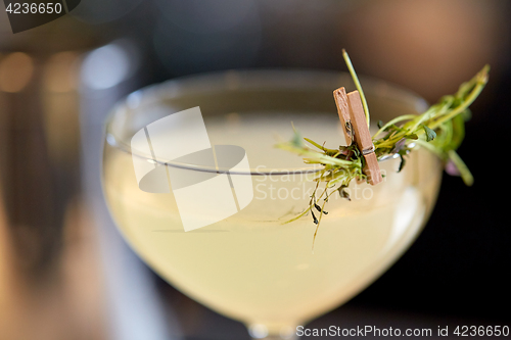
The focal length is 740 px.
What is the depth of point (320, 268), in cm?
19.9
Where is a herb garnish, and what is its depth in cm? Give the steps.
Location: (390, 143)
Opposite edges: (286, 223), (486, 82)
Apparent size = √((486 − 286)² + (223 − 82)²) = 245 px
True size ≈ 6.0 cm
Distance = focal length × true size / apparent size = 740 × 6.0 / 245 = 18.1 cm
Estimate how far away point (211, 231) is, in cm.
19.0
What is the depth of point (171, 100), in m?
0.26
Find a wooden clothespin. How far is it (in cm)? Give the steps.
Location: (358, 131)
Opposite edges: (341, 88), (377, 183)
Apparent size = √((377 − 341)² + (183 − 88)²) = 102 px
True size ≈ 2.3 cm
Distance = focal length × true size / apparent size = 740 × 2.3 / 102 = 16.7 cm
